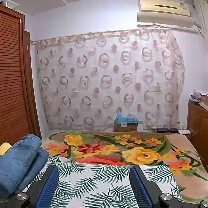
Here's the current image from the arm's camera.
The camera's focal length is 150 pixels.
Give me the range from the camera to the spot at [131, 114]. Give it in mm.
2175 mm

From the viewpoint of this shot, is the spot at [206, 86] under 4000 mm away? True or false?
true

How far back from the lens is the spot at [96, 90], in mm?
2155 mm

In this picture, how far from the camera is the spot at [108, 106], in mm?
2171 mm

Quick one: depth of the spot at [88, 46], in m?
2.095 m

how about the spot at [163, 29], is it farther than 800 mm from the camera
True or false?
true

